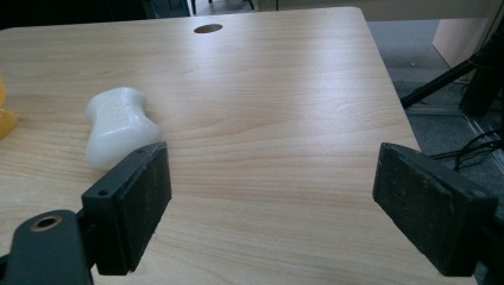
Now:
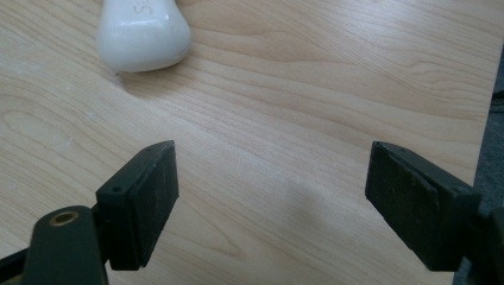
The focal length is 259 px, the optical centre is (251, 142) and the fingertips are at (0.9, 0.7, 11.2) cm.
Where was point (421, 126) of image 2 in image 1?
[361, 139]
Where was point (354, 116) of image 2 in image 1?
[306, 149]
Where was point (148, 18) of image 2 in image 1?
[125, 124]
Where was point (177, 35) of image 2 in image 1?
[148, 129]
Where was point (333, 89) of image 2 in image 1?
[282, 137]
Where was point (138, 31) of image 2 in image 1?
[118, 135]
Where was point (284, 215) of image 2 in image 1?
[273, 238]
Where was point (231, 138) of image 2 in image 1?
[207, 193]
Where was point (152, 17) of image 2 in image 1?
[128, 123]
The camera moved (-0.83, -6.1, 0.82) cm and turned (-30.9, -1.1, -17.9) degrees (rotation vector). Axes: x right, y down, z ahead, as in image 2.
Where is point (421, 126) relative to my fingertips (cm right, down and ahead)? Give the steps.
In image 1: (361, 139)
Lens distortion: small
With the camera's turn undone = (361, 139) rotated by (30.9, 1.1, 17.9) degrees = (400, 29)
Disparity in y = 29 - 126 = -97 px
Pixels from centre = 29 - 142 = -113 px
Depth = (focal length · move down - pixels from centre · move ahead) / disparity = (259 · (-6.1) - (-113) · 0.82) / (-97) = (-1579.9 - (-92.66)) / (-97) = -1487.24 / (-97) = 15.3 cm
Right of the camera = (x - centre x) · depth / focal length = (421 - 251) · 15.3 / 259 = 10.0 cm
Down from the camera = (y - centre y) · depth / focal length = (126 - 142) · 15.3 / 259 = -0.9 cm
Offset = (right, down, depth) - fingertips = (10.0, -0.9, 15.3) - (0.9, 0.7, 11.2) = (9.1, -1.6, 4.1) cm
Would closing now pinch that exact spot? no
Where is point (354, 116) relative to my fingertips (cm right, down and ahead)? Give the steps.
In image 1: (306, 149)
Lens distortion: small
With the camera's turn undone = (306, 149) rotated by (30.9, 1.1, 17.9) degrees = (337, 20)
Disparity in y = 20 - 116 = -96 px
Pixels from centre = 20 - 142 = -122 px
Depth = (focal length · move down - pixels from centre · move ahead) / disparity = (259 · (-6.1) - (-122) · 0.82) / (-96) = (-1579.9 - (-100.04)) / (-96) = -1479.86 / (-96) = 15.4 cm
Right of the camera = (x - centre x) · depth / focal length = (354 - 251) · 15.4 / 259 = 6.1 cm
Down from the camera = (y - centre y) · depth / focal length = (116 - 142) · 15.4 / 259 = -1.5 cm
Offset = (right, down, depth) - fingertips = (6.1, -1.5, 15.4) - (0.9, 0.7, 11.2) = (5.2, -2.2, 4.2) cm
Would closing now pinch that exact spot? no
